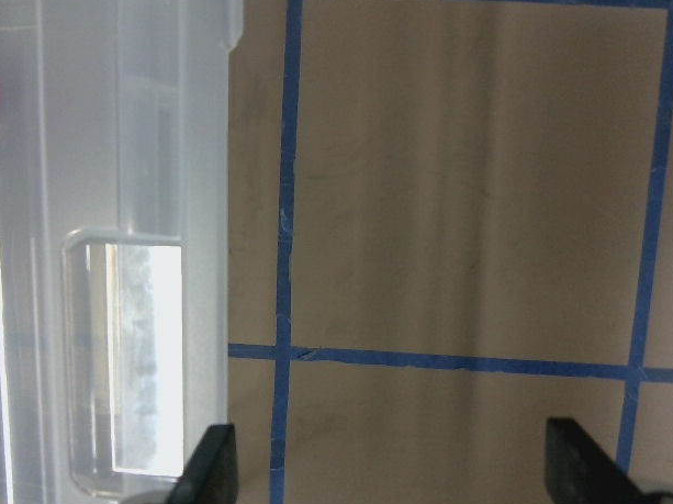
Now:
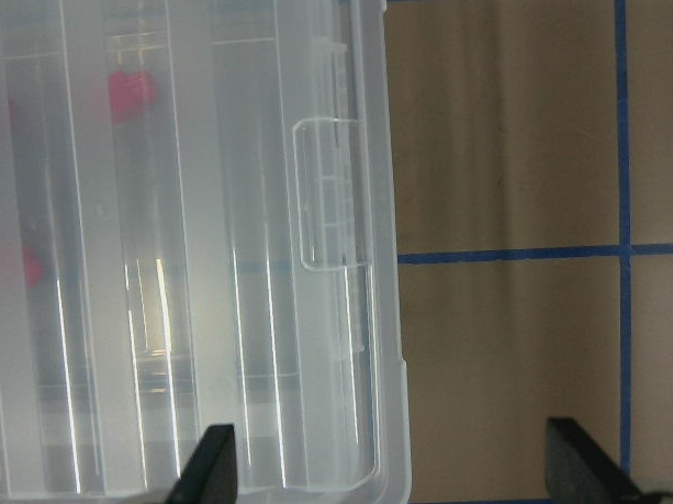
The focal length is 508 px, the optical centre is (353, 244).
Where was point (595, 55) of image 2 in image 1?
[629, 101]
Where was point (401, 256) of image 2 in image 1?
[326, 350]
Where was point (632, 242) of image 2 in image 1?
[646, 364]
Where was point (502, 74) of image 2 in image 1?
[494, 115]
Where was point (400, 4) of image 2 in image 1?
[357, 0]
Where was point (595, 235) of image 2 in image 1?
[597, 350]
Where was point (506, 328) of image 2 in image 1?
[462, 459]
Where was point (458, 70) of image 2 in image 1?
[432, 104]
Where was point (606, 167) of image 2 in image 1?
[624, 259]
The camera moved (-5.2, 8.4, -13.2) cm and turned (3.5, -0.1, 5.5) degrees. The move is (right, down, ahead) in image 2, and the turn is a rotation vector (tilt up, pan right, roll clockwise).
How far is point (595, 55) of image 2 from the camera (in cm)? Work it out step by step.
Same point in image 1: (629, 101)
Lens distortion: small
Without the rotation = (629, 101) rotated by (-3.5, 0.1, -5.5) degrees = (612, 109)
Parallax in y = 109 - 55 = 54 px
Pixels from centre = 109 - 244 = -135 px
Depth = (focal length · move down - pixels from centre · move ahead) / parallax = (508 · 8.4 - (-135) · (-13.2)) / 54 = (4267.2 - 1782) / 54 = 2485.2 / 54 = 46.0 cm
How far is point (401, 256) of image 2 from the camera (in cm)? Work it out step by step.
Same point in image 1: (326, 350)
Lens distortion: small
Without the rotation = (326, 350) rotated by (-3.5, 0.1, -5.5) degrees = (338, 385)
Parallax in y = 385 - 256 = 129 px
Pixels from centre = 385 - 244 = 141 px
Depth = (focal length · move down - pixels from centre · move ahead) / parallax = (508 · 8.4 - 141 · (-13.2)) / 129 = (4267.2 - (-1861.2)) / 129 = 6128.4 / 129 = 47.5 cm
